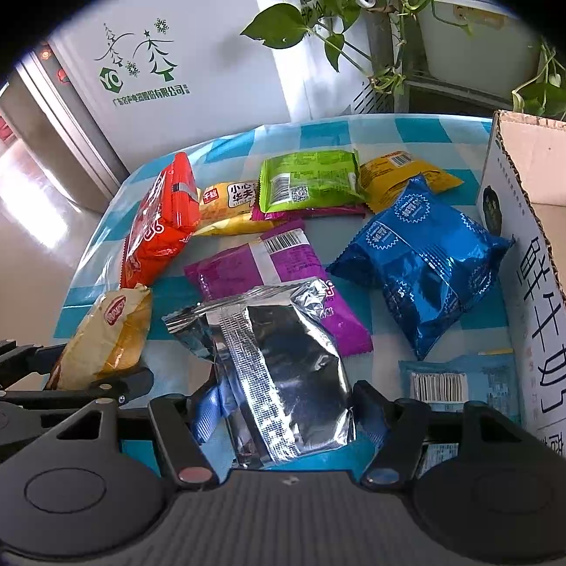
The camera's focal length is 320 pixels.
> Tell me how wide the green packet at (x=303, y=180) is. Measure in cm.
Approximately 7.4 cm
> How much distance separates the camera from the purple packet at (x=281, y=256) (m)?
Approximately 0.189 m
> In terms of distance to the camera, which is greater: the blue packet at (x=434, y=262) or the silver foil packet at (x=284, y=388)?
The blue packet
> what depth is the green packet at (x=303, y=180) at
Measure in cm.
Approximately 22.9 cm
